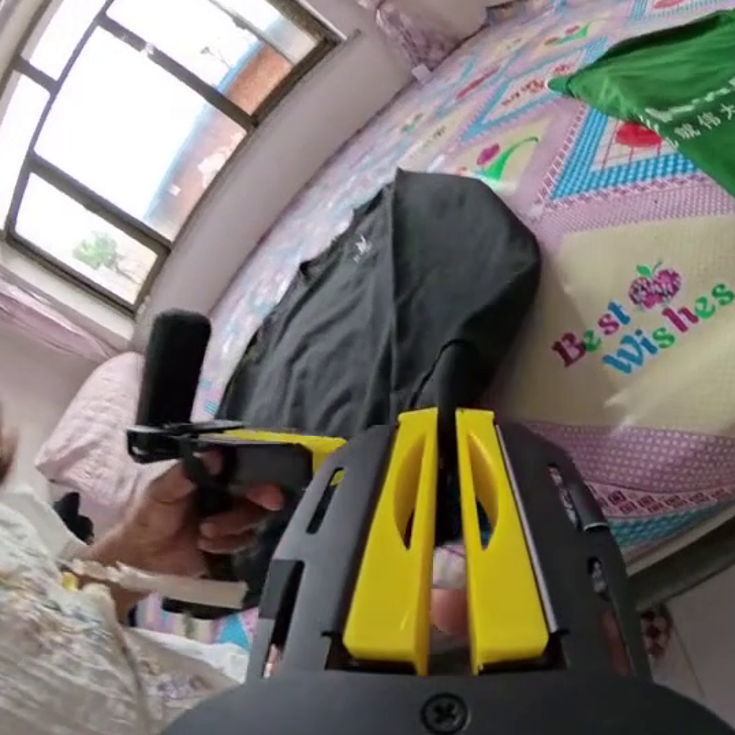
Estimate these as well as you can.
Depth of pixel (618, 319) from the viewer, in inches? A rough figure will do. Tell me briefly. Roughly 13 inches from the viewpoint.
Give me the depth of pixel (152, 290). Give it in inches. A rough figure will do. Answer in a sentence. It's about 133 inches away.
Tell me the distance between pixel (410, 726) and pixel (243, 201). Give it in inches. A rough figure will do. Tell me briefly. Just about 135 inches.
